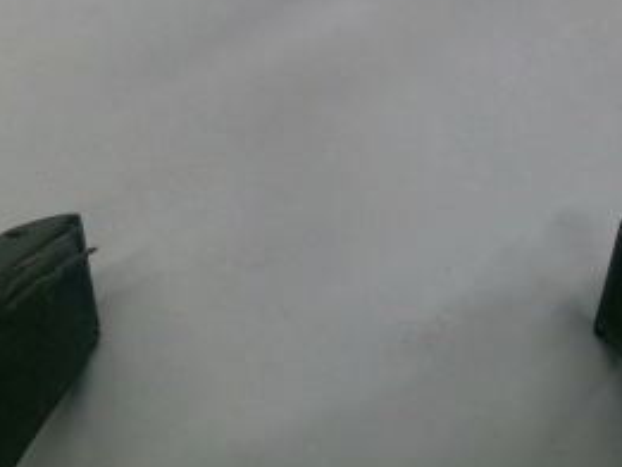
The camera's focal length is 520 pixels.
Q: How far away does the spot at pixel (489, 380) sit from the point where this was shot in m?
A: 0.101 m
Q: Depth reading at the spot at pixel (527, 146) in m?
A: 0.124 m
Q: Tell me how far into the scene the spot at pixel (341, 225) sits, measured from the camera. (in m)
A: 0.114 m
